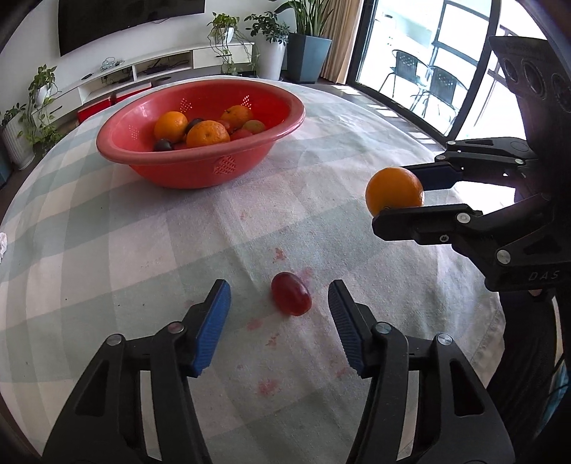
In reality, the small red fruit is 2.1cm wide.
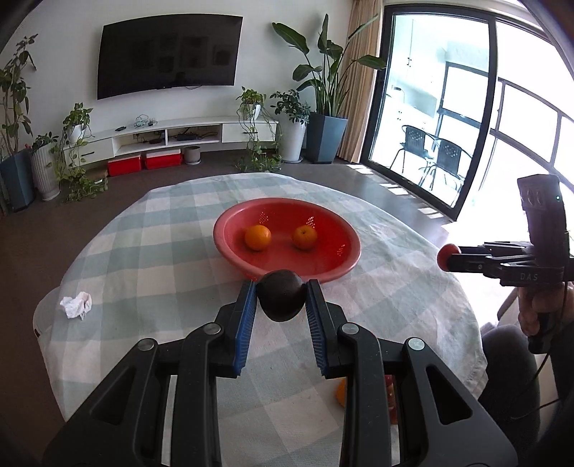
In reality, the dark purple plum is 2.7cm wide.
